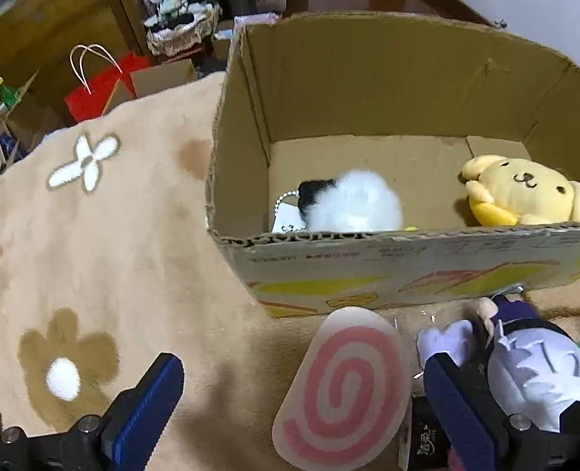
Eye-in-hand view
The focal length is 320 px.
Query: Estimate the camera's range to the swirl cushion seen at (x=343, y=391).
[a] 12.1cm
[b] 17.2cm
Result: [a]
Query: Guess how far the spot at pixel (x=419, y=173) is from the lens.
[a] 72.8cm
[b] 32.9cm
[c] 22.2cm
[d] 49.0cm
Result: [c]
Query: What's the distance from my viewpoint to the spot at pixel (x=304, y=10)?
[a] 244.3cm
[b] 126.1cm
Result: [b]
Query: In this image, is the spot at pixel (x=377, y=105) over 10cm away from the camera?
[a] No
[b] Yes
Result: [b]
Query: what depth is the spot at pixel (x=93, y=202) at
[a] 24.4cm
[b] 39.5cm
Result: [a]
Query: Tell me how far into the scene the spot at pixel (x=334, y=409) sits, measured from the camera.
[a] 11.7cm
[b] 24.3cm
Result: [a]
